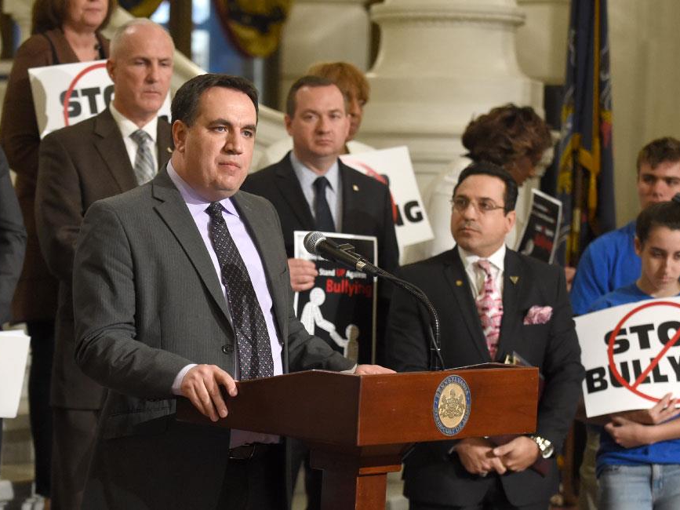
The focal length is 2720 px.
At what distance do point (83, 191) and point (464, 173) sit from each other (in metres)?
1.22

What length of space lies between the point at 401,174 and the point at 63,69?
143 cm

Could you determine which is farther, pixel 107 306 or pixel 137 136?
pixel 137 136

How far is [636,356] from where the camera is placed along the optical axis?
8682mm

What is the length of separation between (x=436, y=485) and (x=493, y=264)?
834mm

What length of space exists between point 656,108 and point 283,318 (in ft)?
34.9

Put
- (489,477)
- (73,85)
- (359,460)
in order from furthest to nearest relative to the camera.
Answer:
1. (73,85)
2. (489,477)
3. (359,460)

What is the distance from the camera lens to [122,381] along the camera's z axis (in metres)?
5.52

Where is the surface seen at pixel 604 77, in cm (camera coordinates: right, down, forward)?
(136, -92, 1404)

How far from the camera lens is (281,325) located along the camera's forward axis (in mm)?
6092

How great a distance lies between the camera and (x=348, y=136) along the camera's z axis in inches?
426

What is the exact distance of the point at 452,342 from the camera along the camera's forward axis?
27.1 ft

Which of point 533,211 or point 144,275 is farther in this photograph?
point 533,211

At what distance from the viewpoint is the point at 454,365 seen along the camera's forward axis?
8.29 metres

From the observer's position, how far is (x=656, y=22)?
54.2 ft

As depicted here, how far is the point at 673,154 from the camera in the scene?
10274 millimetres

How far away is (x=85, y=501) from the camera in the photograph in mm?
6003

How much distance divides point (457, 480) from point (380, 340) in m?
1.32

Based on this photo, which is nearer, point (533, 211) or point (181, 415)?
point (181, 415)

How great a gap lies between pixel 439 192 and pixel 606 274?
0.68 meters

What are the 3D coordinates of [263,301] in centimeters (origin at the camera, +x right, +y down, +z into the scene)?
(-17, 10, 605)

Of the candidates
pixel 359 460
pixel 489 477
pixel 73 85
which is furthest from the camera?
pixel 73 85

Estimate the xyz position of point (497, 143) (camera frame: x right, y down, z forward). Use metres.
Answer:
(0.57, -0.40, 9.87)
